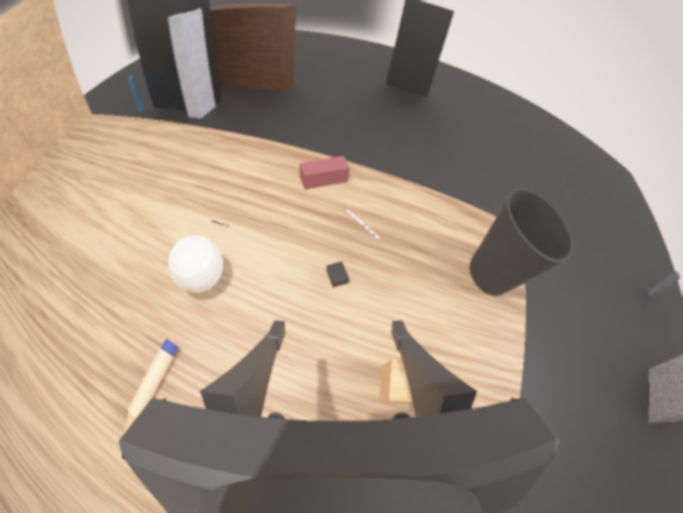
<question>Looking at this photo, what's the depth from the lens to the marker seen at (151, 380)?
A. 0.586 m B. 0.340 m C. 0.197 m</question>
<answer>C</answer>
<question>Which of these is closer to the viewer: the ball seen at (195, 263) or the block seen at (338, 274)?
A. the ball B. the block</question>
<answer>A</answer>
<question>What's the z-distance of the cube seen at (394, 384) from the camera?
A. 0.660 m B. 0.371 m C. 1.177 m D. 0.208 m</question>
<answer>D</answer>
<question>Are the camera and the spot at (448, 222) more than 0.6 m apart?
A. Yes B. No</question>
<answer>B</answer>
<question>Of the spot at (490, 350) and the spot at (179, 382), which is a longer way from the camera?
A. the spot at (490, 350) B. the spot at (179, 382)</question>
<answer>A</answer>
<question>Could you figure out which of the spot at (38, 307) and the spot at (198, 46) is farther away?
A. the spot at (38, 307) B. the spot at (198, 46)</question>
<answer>B</answer>
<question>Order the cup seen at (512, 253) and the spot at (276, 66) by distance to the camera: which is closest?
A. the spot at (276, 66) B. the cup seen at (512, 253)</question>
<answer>B</answer>
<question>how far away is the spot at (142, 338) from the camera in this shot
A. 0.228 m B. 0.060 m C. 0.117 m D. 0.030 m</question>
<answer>A</answer>
